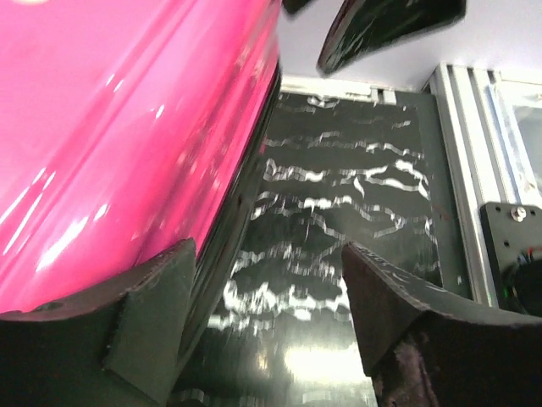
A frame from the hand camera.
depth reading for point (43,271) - 3.3 in.
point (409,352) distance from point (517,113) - 19.1 in.
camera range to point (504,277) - 12.7 in.
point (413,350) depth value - 3.1 in.
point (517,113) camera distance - 17.1 in.
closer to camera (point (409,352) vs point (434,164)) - Point (409,352).
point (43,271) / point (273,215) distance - 10.4 in.
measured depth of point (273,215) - 13.5 in.
